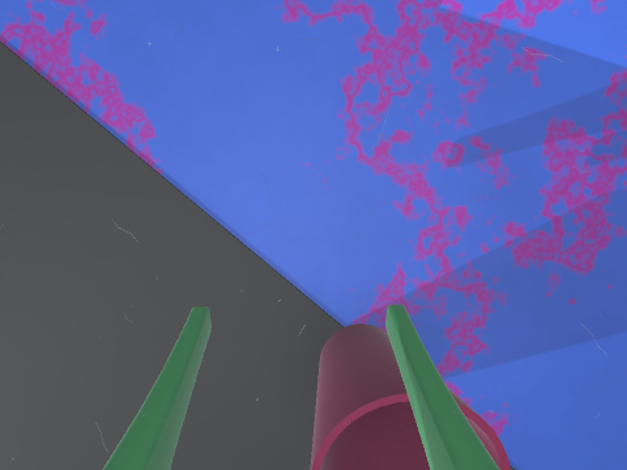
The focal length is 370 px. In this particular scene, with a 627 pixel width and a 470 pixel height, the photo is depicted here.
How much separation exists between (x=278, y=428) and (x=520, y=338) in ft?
0.552

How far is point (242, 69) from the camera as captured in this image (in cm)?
22.0

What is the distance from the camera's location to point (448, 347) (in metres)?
0.246

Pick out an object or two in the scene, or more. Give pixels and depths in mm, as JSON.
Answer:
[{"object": "cup", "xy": [362, 389], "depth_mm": 146}]

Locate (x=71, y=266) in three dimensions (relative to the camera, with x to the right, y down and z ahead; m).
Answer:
(-0.151, 0.020, 0.224)

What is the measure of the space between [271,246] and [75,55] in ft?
0.533

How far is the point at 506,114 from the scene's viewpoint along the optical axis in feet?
0.761

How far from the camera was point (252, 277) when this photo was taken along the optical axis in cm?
23.1

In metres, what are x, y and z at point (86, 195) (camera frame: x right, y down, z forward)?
(-0.139, -0.024, 0.220)

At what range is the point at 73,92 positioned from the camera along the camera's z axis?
216 mm

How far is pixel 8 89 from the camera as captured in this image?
21.1 cm

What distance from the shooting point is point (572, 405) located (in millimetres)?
255

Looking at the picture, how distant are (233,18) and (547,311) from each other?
0.267 metres

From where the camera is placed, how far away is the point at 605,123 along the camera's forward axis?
236 mm

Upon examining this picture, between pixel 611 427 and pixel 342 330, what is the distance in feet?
0.643
